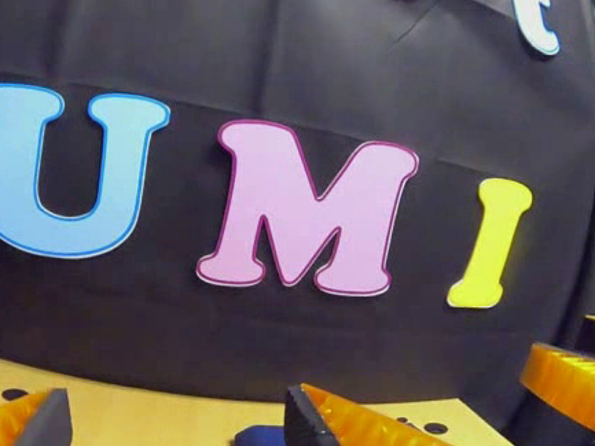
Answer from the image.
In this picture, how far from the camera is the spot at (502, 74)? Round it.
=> 31 in.
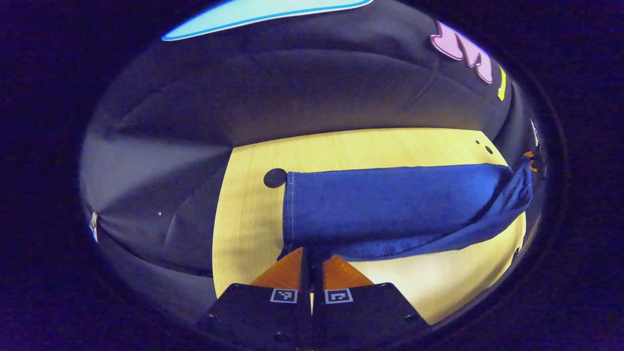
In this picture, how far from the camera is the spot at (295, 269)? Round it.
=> 3 in.
